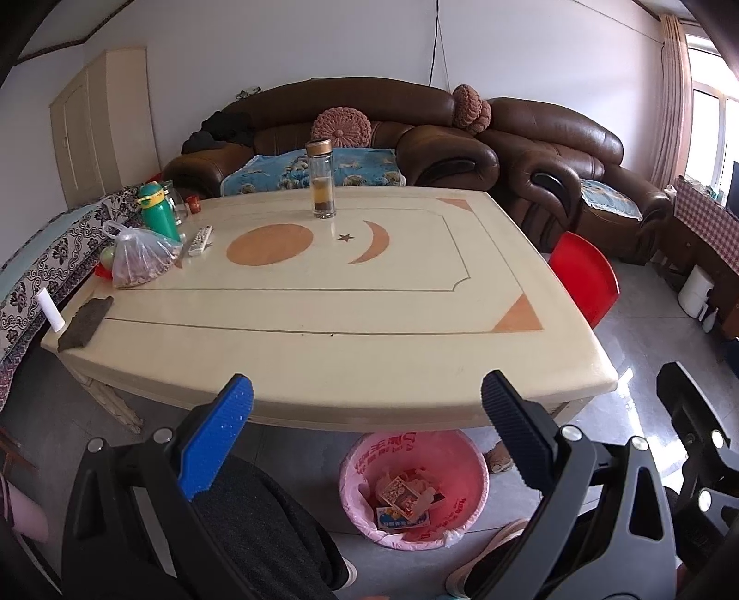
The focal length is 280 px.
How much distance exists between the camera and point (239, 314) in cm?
43.8

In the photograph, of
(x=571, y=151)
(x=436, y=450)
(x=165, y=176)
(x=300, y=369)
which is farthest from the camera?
(x=571, y=151)

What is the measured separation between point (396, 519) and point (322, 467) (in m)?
0.26

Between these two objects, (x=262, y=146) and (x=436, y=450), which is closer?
(x=436, y=450)

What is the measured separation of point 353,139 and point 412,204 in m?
1.01

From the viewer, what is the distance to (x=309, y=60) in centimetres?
148.3

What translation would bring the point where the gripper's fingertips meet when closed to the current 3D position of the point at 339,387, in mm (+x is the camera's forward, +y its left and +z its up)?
(207, 37, -76)

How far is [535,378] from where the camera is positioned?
0.33 m

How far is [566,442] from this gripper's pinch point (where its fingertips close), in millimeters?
91

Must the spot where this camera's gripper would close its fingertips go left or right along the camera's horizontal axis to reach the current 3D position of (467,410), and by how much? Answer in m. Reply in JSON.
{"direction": "right", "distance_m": 0.122}

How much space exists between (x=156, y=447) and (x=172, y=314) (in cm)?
48.2

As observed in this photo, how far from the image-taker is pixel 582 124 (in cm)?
139.2

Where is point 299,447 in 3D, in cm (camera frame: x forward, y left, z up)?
(69.3, 19.5, -41.7)

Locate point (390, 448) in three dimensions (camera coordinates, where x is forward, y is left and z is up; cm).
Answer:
(53.1, -4.3, -31.5)

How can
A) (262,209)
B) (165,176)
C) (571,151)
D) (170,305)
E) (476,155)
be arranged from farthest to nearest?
(571,151), (165,176), (476,155), (262,209), (170,305)

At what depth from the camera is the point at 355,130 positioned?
148.3 cm

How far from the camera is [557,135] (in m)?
1.47

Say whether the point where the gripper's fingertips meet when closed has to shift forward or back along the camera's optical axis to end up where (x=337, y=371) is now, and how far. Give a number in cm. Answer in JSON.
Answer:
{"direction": "forward", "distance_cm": 22.5}

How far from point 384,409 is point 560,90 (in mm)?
2551

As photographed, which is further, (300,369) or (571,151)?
(571,151)

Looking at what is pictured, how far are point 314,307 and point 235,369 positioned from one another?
0.527ft

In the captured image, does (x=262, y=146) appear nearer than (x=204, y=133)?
No

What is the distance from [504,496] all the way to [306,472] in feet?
1.75

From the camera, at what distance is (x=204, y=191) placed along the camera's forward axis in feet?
4.33

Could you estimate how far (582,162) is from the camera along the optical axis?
1.48 meters

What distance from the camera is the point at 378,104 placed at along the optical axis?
59.03 inches

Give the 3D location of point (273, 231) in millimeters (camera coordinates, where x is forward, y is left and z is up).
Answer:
(666, 239, 164)
